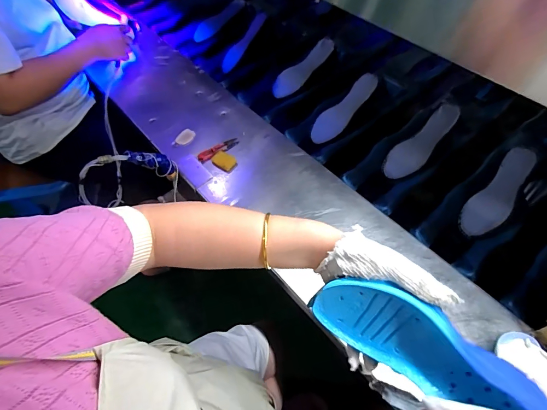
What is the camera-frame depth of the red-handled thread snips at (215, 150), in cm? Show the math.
Edge pixels: (198, 159), (237, 139)
True size across the line of sight ≈ 10.1 cm
Size in pixels = √((237 − 198)² + (159 − 139)²) = 44 px
Focal length ≈ 340 px
Depth = focal length × true size ÷ size in pixels = 340 × 10.1 ÷ 44 = 78.0 cm
